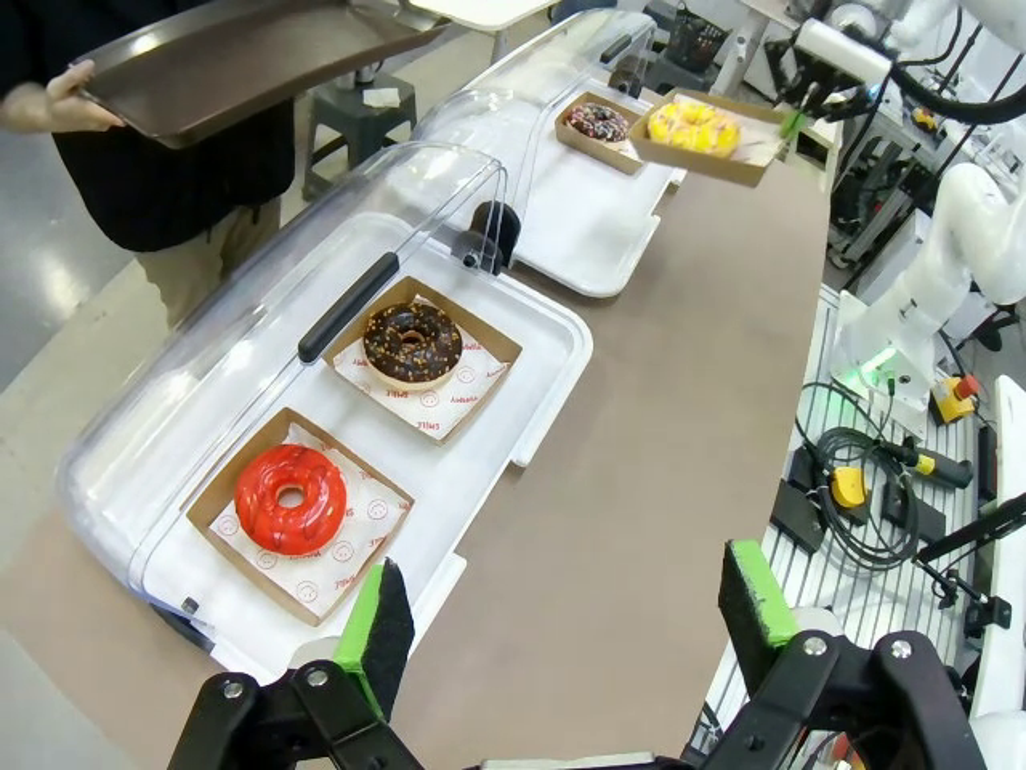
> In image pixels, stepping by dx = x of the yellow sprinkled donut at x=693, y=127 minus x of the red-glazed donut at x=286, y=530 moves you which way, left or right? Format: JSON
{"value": "right"}
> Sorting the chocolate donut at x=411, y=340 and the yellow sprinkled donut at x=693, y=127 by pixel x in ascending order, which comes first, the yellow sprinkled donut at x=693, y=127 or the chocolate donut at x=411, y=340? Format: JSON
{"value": "the chocolate donut"}
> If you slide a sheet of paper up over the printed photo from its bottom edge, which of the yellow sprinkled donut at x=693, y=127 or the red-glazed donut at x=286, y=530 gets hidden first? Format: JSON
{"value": "the red-glazed donut"}
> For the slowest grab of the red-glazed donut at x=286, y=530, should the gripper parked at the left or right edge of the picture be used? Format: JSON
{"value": "right"}
